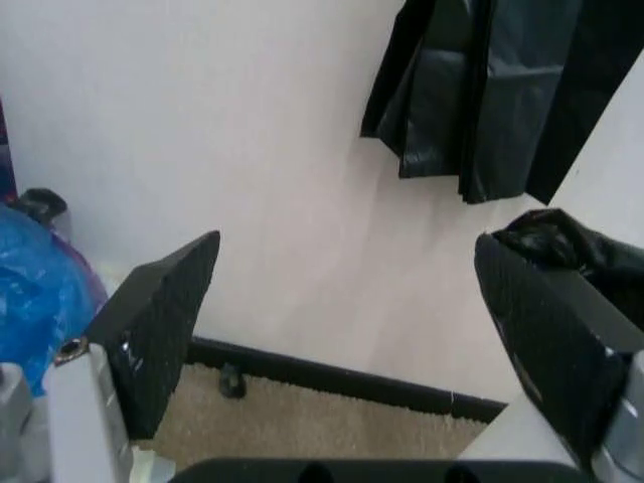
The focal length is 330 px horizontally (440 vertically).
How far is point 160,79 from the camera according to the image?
399 mm

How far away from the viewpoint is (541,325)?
90 millimetres

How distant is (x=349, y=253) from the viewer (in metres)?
0.526

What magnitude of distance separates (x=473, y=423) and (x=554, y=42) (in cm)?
59.3

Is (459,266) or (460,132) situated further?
(459,266)

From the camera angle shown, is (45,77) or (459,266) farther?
(459,266)

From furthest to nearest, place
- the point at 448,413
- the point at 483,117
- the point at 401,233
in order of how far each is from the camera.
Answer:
the point at 448,413 → the point at 401,233 → the point at 483,117

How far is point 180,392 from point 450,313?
0.490 meters

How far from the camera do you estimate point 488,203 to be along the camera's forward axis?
0.502 metres

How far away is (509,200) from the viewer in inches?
19.79

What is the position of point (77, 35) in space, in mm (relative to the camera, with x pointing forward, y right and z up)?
(374, -283, 181)

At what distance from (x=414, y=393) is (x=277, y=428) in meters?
0.291

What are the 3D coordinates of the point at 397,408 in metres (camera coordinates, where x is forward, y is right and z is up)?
(0.688, 0.160, -0.259)

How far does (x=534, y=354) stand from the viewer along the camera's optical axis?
93 millimetres

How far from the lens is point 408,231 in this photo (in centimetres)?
51.5

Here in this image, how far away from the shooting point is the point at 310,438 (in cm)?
58.7

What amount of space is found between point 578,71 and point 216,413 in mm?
633

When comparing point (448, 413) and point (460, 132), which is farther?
point (448, 413)

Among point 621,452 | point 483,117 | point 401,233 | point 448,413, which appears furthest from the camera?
point 448,413

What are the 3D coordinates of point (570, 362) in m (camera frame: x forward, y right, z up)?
(0.081, 0.062, -0.022)

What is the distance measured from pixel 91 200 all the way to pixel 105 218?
2.6 cm

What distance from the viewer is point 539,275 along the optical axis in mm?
93

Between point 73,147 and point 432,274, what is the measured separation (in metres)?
0.550
